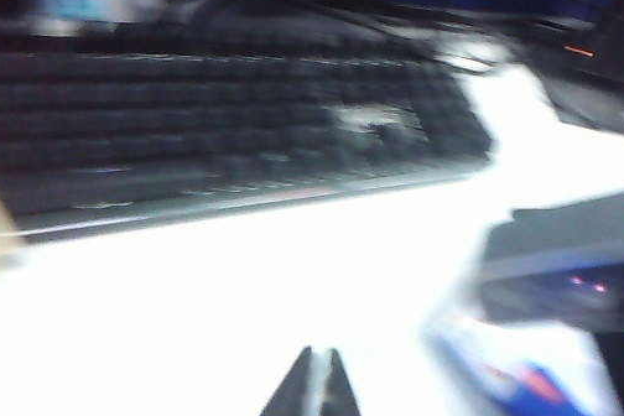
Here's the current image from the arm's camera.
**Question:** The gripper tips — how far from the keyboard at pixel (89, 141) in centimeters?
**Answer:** About 25.4 cm

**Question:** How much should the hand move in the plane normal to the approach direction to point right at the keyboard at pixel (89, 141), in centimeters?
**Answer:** Left by 14.5 cm, down by 7.2 cm

